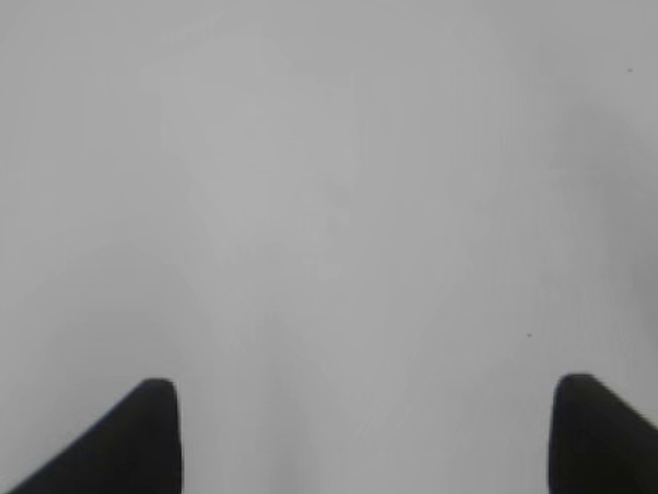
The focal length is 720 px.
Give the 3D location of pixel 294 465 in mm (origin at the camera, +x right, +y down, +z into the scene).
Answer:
(-17, 107, 364)

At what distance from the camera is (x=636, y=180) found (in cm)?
50.1

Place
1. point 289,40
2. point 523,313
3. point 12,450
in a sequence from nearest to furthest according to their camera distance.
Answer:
point 12,450
point 523,313
point 289,40

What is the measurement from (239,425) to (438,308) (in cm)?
13.2

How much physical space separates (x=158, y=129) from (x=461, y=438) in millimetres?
298

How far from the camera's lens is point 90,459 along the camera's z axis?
9.4cm

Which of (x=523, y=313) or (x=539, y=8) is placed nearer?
(x=523, y=313)

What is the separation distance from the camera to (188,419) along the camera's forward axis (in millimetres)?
378

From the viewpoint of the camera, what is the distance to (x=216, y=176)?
1.604 feet

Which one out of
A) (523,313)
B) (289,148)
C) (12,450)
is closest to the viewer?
(12,450)

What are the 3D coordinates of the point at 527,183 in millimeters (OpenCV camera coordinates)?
(138, -44, 499)

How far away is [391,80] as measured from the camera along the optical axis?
1.862ft

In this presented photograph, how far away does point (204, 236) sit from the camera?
453mm

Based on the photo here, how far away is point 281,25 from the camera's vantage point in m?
0.612

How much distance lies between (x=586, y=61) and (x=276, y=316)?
361 mm

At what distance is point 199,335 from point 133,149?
161 millimetres

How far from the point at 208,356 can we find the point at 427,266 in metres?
0.142

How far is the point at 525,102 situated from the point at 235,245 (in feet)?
0.863

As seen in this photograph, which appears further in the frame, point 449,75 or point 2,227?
point 449,75

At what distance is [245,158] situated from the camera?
501 mm

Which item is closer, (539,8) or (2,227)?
(2,227)

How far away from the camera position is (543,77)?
581 mm

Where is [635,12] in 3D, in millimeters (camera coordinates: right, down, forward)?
(278, -213, 649)
